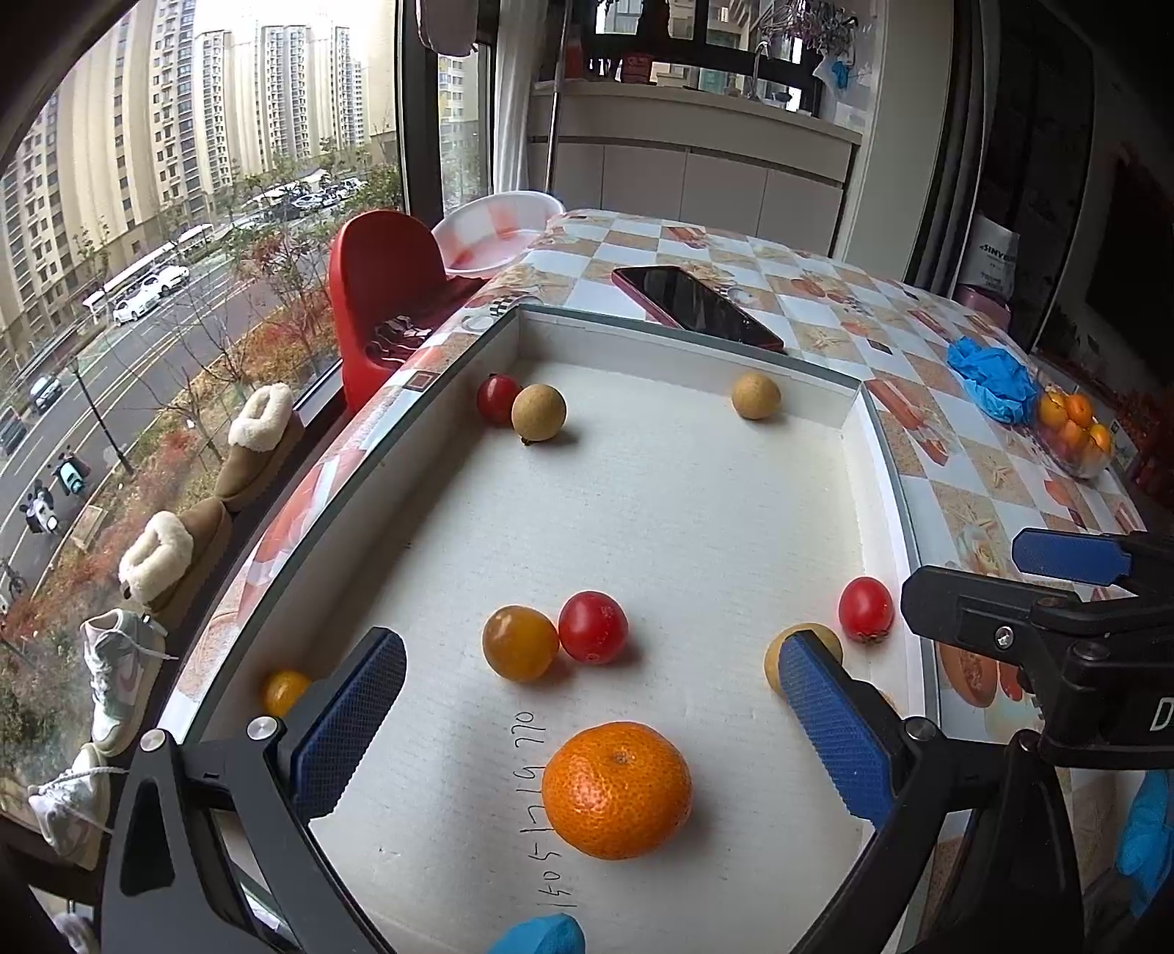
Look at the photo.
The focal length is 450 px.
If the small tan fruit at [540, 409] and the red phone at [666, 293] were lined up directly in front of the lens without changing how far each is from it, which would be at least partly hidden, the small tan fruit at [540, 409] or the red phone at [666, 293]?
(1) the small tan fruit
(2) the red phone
2
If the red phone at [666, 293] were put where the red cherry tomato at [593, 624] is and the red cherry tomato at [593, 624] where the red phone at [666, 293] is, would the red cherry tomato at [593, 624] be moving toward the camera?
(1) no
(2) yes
1
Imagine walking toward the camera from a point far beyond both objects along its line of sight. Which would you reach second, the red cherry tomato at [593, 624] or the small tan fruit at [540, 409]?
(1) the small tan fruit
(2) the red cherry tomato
2
